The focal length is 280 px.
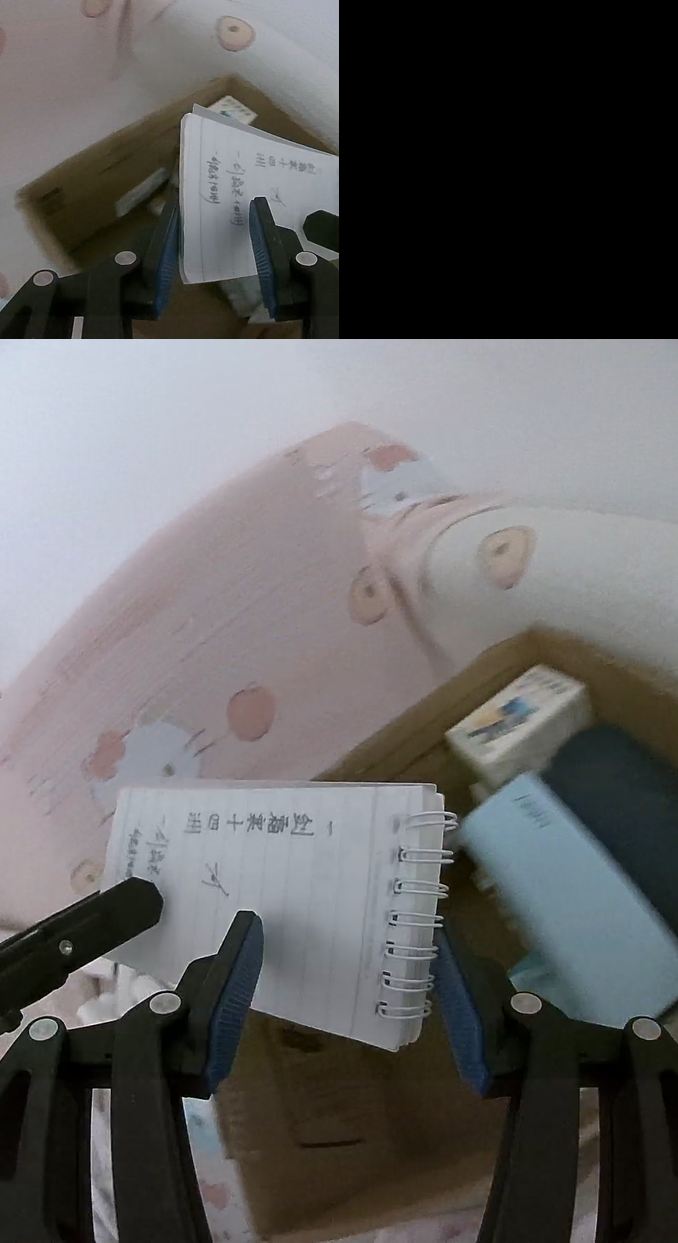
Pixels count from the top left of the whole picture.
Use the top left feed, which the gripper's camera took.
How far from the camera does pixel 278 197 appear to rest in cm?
13.7

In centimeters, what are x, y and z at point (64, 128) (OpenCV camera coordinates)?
(-17.9, -6.4, 44.6)

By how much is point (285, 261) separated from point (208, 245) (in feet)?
0.146

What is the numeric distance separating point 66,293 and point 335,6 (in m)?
0.444

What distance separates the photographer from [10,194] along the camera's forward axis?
0.362m

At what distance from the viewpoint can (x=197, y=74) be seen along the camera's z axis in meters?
0.372

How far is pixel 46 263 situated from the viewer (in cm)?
32.6

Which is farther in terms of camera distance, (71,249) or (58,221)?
(71,249)

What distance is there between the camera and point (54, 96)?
0.442 m

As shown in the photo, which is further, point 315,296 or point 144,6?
point 144,6

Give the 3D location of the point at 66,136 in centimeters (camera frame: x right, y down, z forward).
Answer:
(-17.3, -5.0, 44.1)

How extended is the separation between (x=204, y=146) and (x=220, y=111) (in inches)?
8.01

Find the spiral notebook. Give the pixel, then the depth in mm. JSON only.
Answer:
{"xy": [218, 218], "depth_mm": 120}

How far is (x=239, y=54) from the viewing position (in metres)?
0.323

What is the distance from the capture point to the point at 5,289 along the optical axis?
288mm

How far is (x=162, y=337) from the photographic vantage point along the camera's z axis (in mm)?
291

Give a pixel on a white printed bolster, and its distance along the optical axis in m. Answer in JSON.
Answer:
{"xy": [273, 67], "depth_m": 0.308}

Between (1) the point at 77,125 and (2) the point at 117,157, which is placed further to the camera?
(1) the point at 77,125

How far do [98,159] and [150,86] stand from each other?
264 millimetres
